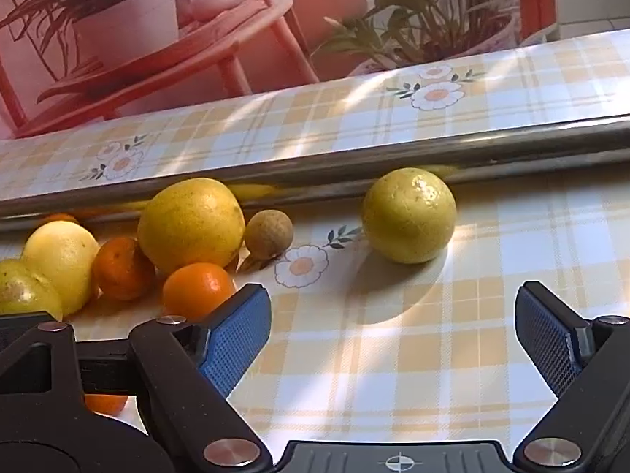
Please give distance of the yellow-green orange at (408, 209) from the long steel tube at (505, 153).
roughly 0.069 m
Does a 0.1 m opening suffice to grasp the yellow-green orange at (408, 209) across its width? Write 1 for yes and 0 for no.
1
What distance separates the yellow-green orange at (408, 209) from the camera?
roughly 0.255 m
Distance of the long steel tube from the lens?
roughly 0.289 m
